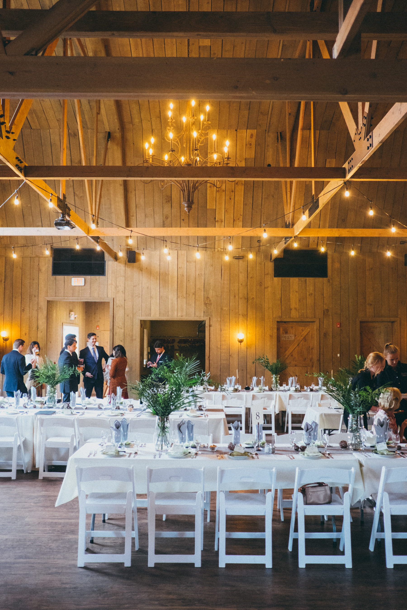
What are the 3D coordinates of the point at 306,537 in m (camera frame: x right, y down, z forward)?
(0.81, 1.82, 3.69)

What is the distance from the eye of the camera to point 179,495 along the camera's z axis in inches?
154

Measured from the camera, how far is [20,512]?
15.8 ft

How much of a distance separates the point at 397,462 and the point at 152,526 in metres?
2.18

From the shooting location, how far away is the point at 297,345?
486 inches

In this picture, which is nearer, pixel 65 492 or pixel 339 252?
pixel 65 492

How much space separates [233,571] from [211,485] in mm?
678

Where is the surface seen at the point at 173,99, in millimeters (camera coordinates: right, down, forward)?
(-230, -1595, 3635)

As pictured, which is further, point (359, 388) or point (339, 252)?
point (339, 252)

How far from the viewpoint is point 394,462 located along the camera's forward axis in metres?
4.13

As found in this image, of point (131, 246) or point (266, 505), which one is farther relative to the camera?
point (131, 246)

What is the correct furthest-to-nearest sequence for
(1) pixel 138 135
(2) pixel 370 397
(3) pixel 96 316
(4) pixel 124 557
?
(3) pixel 96 316, (1) pixel 138 135, (2) pixel 370 397, (4) pixel 124 557

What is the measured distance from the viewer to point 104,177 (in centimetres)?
661

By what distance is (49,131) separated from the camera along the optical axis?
36.7 feet

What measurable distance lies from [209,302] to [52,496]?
746 cm

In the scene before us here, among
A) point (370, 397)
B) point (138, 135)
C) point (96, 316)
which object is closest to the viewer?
point (370, 397)

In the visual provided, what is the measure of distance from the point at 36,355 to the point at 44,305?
319 centimetres

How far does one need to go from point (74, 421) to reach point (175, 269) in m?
6.95

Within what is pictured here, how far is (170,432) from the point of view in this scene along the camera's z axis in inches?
187

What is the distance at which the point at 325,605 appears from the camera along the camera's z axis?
321 cm

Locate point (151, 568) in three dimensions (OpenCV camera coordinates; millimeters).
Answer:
(-406, 2076, 3693)

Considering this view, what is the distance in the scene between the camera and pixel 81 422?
5.52 m

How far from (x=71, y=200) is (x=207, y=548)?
985cm
